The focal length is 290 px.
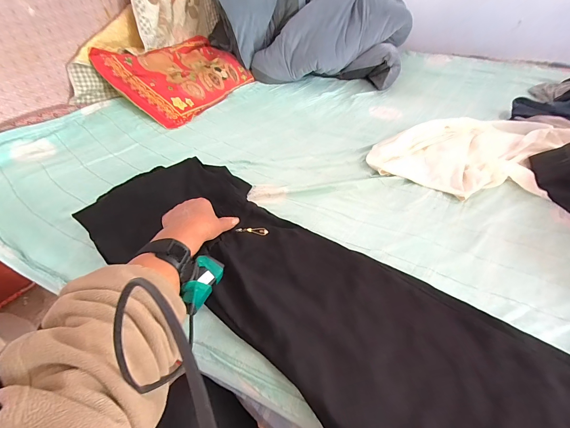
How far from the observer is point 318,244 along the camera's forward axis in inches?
19.61

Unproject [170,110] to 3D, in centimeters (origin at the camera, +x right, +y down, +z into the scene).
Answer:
(-34.5, -31.1, 86.6)

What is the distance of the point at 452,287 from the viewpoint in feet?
1.497

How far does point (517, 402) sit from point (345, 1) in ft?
3.954

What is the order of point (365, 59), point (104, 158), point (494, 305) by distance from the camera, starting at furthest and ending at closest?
point (365, 59), point (104, 158), point (494, 305)

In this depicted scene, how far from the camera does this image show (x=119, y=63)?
2.920ft

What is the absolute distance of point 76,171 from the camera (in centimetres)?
67.6

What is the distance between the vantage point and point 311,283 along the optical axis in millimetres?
449

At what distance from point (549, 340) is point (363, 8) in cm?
114.0

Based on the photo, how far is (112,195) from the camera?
559 mm

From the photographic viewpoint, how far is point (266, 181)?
2.160ft

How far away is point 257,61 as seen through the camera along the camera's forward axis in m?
1.083

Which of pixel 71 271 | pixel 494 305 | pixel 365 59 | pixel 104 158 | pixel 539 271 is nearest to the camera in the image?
pixel 494 305

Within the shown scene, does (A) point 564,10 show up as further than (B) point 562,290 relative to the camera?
Yes

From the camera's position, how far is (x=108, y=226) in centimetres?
51.4

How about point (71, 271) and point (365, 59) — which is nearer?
point (71, 271)

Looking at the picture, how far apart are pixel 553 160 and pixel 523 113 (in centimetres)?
30.2

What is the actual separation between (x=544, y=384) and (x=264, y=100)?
97.0 centimetres

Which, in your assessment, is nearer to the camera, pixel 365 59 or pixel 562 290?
pixel 562 290

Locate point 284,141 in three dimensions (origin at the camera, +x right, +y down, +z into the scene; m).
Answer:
(-0.001, -0.207, 0.820)

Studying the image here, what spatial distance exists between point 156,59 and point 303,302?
3.147 feet

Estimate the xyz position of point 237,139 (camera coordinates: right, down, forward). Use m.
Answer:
(-0.132, -0.211, 0.808)

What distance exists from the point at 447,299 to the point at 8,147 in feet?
3.379
